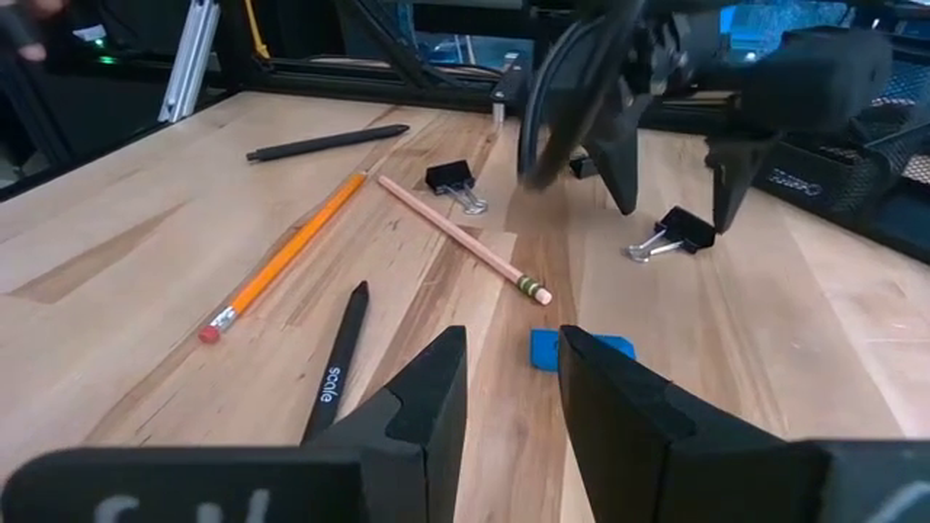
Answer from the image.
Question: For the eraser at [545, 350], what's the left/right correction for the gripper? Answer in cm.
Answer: right by 2.2

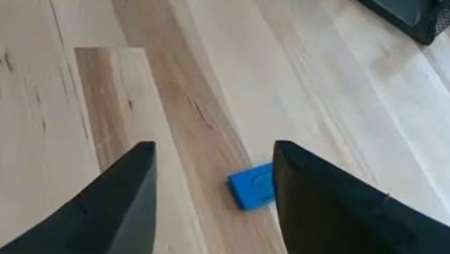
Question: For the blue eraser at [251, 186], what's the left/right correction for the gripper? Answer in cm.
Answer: right by 2.7

